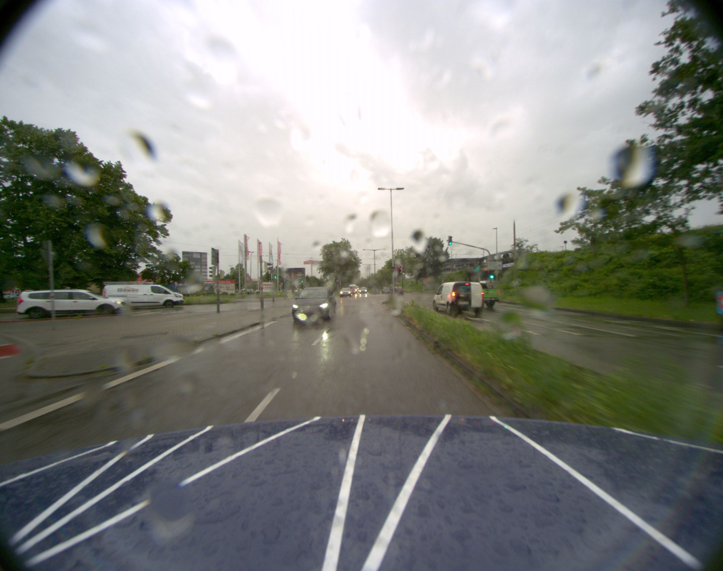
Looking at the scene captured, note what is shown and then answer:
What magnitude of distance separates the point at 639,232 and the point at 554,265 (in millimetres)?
22037

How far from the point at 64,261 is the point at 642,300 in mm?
57701

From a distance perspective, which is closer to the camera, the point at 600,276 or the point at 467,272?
the point at 600,276

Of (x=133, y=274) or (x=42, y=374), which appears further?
(x=133, y=274)

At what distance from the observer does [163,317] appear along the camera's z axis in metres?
15.4

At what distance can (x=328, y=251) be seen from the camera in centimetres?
6074

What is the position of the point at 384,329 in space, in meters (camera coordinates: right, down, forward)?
(0.85, 1.62, 10.08)

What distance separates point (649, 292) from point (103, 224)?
5735 centimetres

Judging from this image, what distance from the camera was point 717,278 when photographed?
1633cm

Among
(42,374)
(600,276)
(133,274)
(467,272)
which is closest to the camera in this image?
(42,374)

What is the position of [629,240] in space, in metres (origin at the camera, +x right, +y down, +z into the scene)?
(14.43, -2.59, 13.73)

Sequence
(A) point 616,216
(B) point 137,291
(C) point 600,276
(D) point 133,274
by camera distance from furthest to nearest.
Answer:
1. (D) point 133,274
2. (C) point 600,276
3. (B) point 137,291
4. (A) point 616,216

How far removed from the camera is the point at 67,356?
22.6ft

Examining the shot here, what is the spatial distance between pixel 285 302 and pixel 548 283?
31.7 m

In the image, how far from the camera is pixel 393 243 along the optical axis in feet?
74.8

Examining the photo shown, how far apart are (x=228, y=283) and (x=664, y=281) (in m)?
55.2

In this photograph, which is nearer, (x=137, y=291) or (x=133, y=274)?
(x=137, y=291)

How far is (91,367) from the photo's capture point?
18.8 feet

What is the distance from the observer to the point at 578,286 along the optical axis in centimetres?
2307

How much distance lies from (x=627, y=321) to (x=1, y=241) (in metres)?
55.3

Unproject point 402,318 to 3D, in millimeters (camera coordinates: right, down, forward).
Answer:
(1750, 1348, 11340)

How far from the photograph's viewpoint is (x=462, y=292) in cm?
1237

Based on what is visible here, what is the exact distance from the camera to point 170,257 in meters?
47.2
